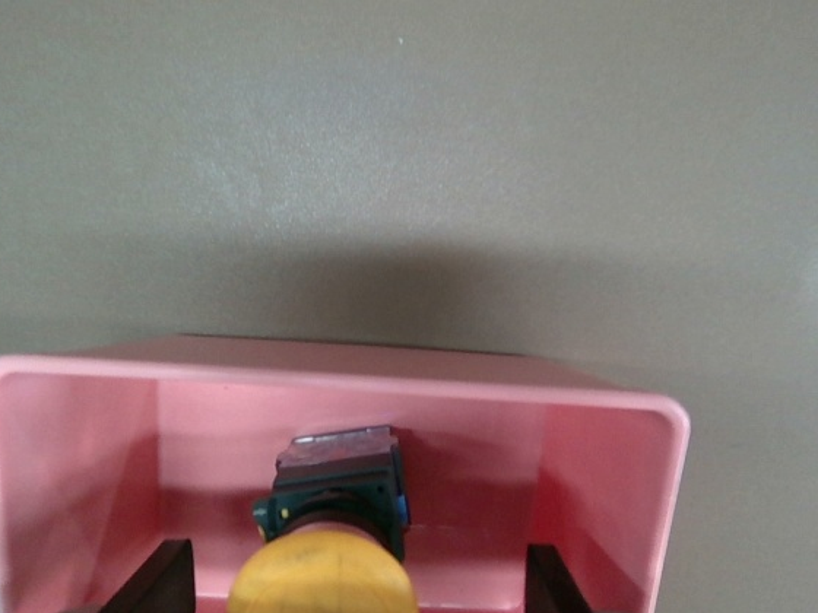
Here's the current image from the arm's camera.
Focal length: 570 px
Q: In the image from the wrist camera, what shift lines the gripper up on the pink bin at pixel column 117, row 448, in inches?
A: 2.7 inches left and 1.3 inches up
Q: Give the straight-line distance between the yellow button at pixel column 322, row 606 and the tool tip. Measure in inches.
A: 2.3 inches
